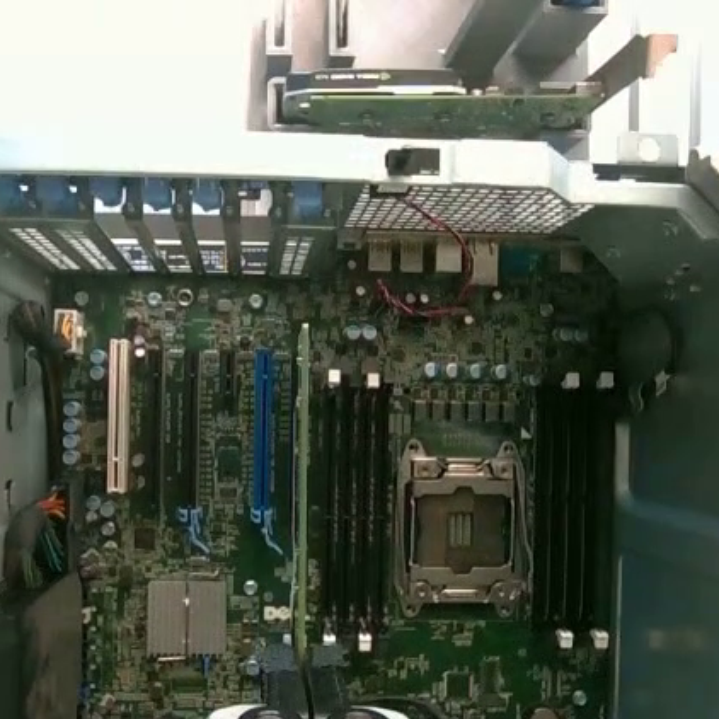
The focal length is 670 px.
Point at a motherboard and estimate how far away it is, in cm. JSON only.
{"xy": [345, 460], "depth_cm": 38.6}
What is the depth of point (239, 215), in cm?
28.1
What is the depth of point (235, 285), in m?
0.388
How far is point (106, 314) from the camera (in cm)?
38.6
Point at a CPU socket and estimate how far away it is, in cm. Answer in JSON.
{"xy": [459, 523], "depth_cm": 38.8}
